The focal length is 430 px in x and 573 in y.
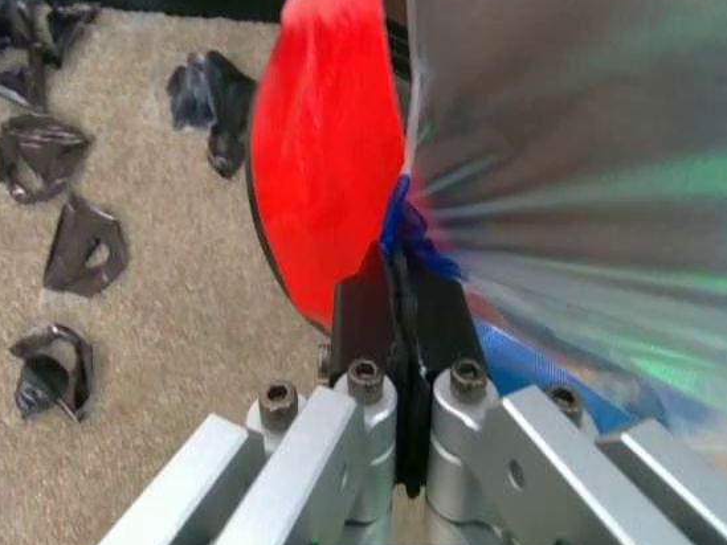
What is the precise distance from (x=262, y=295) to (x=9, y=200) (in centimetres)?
22.4

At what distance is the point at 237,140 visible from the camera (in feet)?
1.469

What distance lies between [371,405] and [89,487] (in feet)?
1.101

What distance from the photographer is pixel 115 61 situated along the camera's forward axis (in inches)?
16.54

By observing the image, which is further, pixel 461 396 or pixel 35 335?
pixel 35 335

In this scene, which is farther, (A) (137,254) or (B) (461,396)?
(A) (137,254)

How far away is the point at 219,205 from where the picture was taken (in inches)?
16.90

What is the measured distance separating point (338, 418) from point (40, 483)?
0.353m

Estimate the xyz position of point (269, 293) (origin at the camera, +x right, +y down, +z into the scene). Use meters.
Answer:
(-0.093, 0.016, 0.426)

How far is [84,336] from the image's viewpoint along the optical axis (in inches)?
13.95

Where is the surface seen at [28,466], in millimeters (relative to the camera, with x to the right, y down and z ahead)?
(-253, 110, 317)

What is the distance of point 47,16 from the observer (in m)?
0.400

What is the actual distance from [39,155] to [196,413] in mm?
224

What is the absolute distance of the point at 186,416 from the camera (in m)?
0.366

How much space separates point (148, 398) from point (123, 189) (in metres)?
0.150

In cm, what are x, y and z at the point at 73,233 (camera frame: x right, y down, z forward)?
(-25.6, -2.6, 37.2)

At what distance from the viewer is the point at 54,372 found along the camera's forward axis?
0.337 meters

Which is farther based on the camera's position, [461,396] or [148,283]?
[148,283]

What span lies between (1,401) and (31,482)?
0.172ft

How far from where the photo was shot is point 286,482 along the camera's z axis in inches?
2.62

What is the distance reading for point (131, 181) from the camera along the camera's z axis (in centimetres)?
40.1
